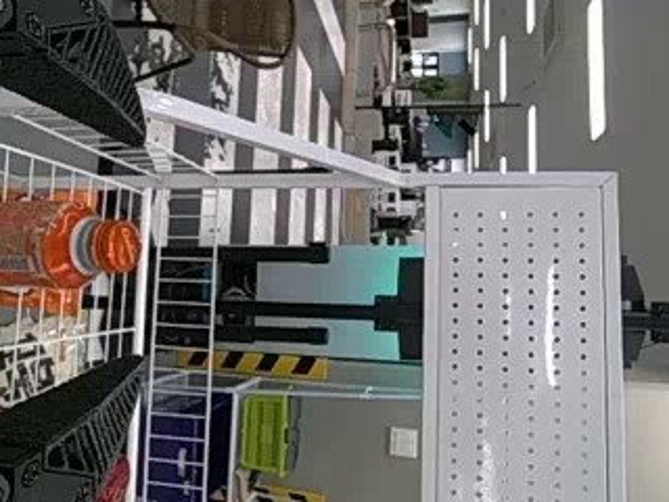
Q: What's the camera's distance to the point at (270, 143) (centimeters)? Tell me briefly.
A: From the lens, the point at (270, 143) is about 39.3 cm away.
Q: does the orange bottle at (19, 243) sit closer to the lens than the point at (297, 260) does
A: Yes.
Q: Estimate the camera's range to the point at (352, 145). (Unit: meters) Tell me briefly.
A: Looking through the camera, the point at (352, 145) is about 6.892 m away.
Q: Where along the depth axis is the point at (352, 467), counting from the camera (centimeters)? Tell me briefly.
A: From the lens, the point at (352, 467) is about 209.7 cm away.
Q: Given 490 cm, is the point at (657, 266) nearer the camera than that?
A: Yes.
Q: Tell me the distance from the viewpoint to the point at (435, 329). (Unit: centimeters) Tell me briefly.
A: The depth of the point at (435, 329) is 51.2 cm.
